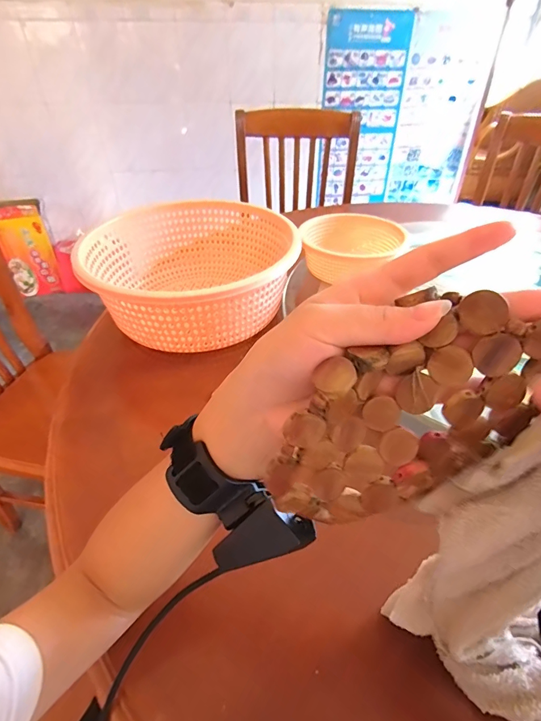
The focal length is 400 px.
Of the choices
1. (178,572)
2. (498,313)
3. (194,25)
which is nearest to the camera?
(498,313)

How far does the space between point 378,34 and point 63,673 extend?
91.61 inches

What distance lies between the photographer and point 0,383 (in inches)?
43.12

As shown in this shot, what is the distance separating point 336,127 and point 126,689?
4.817ft

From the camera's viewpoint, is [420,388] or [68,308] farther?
[68,308]

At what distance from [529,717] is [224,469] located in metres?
0.26

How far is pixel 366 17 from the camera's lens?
5.800 ft

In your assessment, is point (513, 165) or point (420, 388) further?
point (513, 165)

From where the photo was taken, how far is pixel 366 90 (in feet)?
6.31

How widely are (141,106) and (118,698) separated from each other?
88.36 inches

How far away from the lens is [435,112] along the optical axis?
2012 millimetres

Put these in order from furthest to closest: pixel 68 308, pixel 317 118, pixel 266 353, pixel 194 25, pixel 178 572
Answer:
1. pixel 68 308
2. pixel 194 25
3. pixel 317 118
4. pixel 178 572
5. pixel 266 353

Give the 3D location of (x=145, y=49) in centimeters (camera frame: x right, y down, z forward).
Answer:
(-54.8, -136.0, 183.2)

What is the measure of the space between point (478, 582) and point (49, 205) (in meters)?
2.41

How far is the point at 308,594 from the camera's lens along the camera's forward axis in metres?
0.32

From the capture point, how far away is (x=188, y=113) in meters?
2.00

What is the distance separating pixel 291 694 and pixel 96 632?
143mm

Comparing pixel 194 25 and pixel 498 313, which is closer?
pixel 498 313

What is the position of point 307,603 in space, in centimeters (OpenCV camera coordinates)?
(3.0, 19.5, 31.5)

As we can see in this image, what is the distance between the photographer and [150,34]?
1.78m

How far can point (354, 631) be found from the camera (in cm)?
30.3

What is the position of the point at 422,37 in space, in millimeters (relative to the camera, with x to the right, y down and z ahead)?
(681, -1437, 1837)

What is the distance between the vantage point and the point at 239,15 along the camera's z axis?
5.742ft
